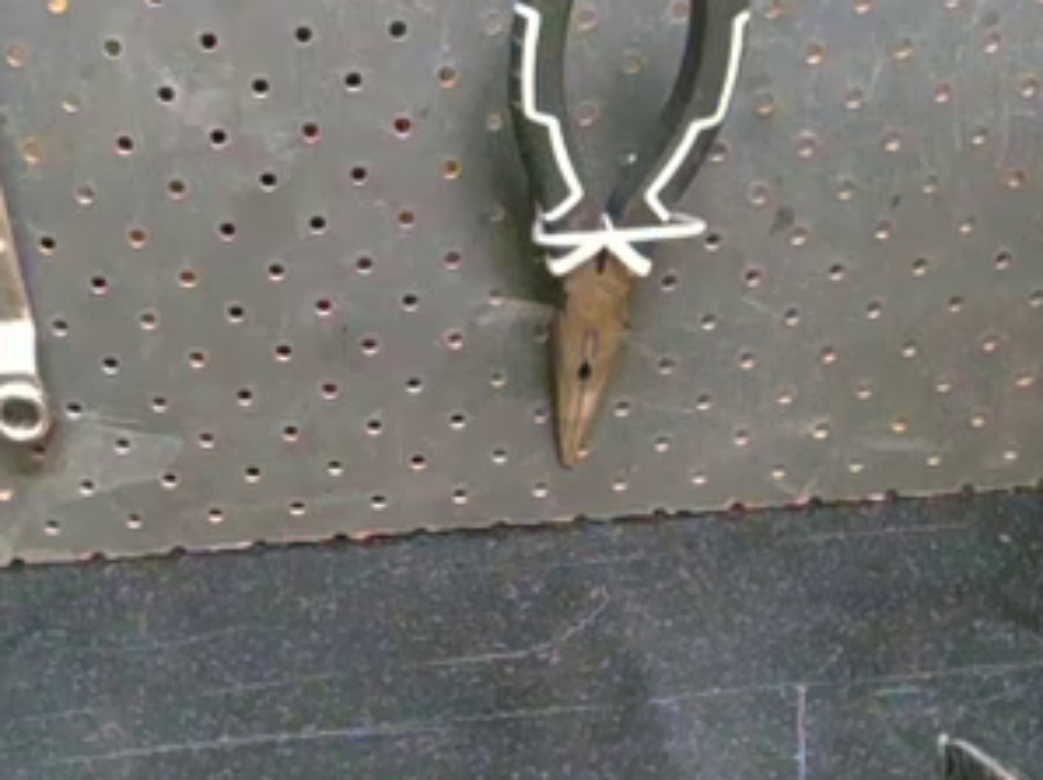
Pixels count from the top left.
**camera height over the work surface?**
The lens's height over the work surface is 232 mm.

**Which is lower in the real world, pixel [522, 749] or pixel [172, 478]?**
Of pixel [522, 749] and pixel [172, 478], pixel [522, 749] is lower.

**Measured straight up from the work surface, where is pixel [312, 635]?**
Relative to the work surface, the height of pixel [312, 635] is 0 mm.

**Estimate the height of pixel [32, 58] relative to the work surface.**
Pixel [32, 58] is 155 mm above the work surface.

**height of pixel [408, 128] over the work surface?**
Pixel [408, 128] is 129 mm above the work surface.

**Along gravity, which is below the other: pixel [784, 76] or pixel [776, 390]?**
Of pixel [784, 76] and pixel [776, 390], pixel [776, 390] is lower.

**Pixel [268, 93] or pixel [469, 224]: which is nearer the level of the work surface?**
The one that's lower is pixel [469, 224].

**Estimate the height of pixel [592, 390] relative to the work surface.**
Pixel [592, 390] is 47 mm above the work surface.

